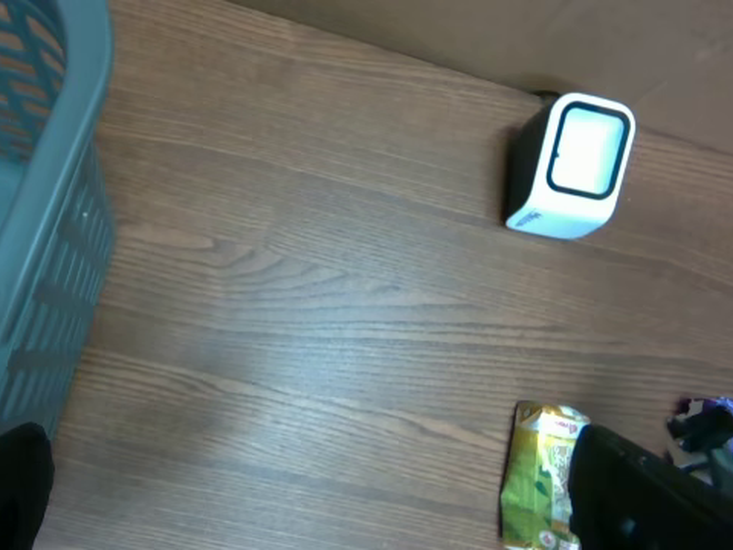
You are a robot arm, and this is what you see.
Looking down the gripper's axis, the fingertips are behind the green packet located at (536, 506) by 237 millimeters.
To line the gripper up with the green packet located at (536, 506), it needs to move 210 millimeters right.
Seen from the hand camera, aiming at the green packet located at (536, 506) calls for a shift down.
